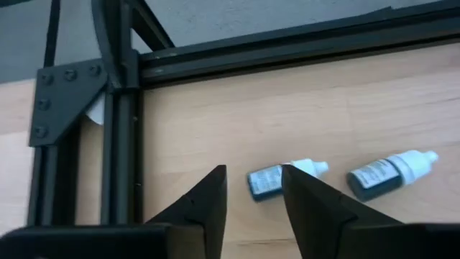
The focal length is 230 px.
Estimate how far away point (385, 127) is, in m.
0.151
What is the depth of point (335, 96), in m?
0.161
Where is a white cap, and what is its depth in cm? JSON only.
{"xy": [412, 161], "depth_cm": 13.0}
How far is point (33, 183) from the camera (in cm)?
16.6
